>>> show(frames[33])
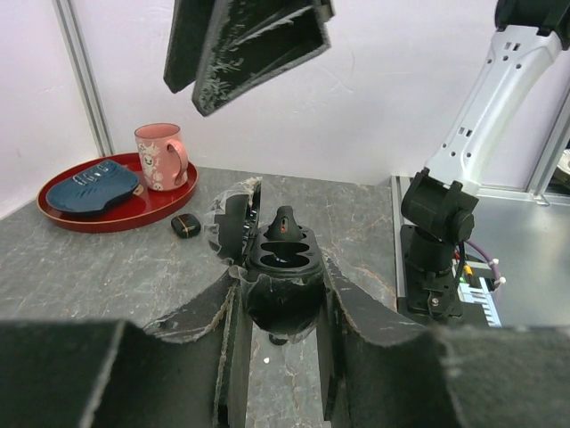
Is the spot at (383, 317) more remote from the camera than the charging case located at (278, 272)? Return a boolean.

false

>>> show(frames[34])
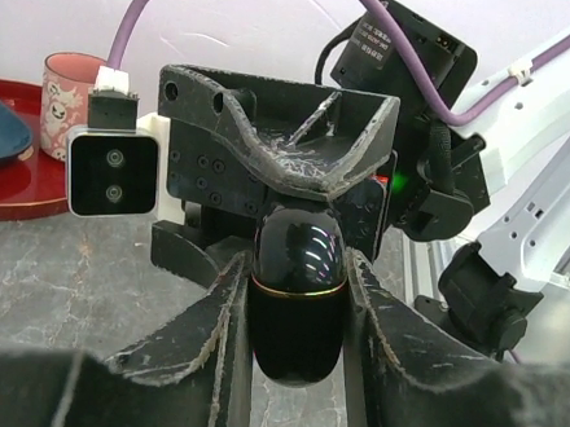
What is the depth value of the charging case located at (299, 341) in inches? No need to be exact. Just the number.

5

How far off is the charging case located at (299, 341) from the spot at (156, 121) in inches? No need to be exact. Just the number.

7

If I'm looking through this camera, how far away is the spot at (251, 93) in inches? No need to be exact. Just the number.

8

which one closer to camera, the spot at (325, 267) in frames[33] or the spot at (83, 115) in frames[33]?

spot at (325, 267) in frames[33]

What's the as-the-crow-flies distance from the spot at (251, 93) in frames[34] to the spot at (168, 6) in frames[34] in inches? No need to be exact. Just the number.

23

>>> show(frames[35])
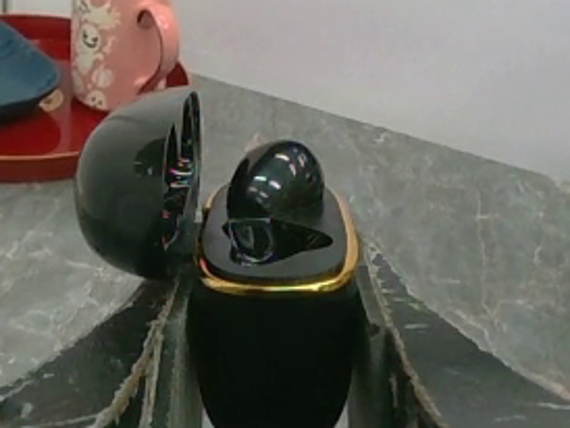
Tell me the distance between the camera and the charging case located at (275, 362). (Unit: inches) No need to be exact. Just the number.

5

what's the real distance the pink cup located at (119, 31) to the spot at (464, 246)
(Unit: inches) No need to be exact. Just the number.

13

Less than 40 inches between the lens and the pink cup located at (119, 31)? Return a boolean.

true

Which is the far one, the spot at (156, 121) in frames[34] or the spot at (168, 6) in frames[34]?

spot at (168, 6) in frames[34]

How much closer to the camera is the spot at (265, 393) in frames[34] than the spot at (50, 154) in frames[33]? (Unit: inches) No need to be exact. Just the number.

12

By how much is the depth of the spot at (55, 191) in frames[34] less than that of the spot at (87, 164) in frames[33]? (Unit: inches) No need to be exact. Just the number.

6

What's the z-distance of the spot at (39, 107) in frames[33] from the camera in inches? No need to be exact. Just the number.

28

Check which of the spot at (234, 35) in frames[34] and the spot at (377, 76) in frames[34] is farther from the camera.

spot at (234, 35) in frames[34]

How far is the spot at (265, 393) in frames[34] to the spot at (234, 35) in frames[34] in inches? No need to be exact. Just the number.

19

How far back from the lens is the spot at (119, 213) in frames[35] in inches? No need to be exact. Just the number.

4

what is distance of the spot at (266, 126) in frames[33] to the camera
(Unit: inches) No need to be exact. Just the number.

31

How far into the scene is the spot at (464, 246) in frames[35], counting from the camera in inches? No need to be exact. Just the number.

25

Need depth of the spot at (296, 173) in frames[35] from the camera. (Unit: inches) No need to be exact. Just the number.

5

